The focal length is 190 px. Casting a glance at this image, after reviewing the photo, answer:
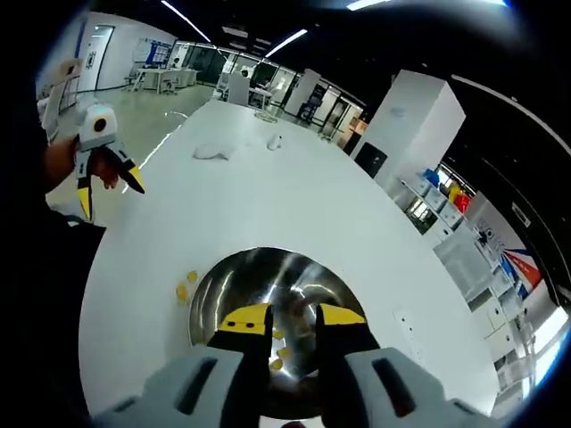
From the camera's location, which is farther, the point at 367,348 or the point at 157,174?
the point at 157,174

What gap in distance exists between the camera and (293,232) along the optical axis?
42.3cm

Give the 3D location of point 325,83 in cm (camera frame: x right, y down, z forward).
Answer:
(118.3, -504.6, 586.5)

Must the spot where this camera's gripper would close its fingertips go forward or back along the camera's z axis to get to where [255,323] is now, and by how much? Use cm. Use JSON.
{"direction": "back", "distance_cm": 4.8}

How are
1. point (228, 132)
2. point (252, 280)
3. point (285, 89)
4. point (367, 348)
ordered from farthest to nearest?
point (285, 89) > point (228, 132) > point (252, 280) > point (367, 348)

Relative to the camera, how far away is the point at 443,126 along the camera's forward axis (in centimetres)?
209.5

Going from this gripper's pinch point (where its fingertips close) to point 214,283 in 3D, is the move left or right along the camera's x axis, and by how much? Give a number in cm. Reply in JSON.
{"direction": "left", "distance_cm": 9.2}

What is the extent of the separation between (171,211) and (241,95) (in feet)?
6.779

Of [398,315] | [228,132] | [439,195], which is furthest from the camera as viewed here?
[439,195]

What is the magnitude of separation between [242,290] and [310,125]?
24.901 ft

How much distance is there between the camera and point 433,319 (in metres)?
0.374

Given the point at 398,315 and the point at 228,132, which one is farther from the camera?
the point at 228,132

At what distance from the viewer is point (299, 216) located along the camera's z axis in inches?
19.01

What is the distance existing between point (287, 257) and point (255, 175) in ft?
1.232

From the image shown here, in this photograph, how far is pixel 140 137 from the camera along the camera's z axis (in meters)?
2.015

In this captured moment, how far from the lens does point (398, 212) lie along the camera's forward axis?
3.059 ft

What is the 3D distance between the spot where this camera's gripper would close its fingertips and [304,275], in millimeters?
108

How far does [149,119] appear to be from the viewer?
256.6 cm

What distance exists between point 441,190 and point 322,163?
2.078 metres

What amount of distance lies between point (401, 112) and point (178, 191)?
3.220m

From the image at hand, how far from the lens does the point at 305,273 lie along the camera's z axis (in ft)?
0.771

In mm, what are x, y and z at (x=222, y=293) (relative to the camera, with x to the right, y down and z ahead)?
(-75, 83, 175)

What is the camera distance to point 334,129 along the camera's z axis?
6690mm

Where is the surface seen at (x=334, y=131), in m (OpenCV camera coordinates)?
(1.543, -3.236, 6.681)

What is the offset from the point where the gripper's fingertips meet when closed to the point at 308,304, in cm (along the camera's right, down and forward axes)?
(0.6, 5.7, 8.9)

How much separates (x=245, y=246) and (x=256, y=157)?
0.420m

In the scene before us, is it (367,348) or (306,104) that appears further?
(306,104)
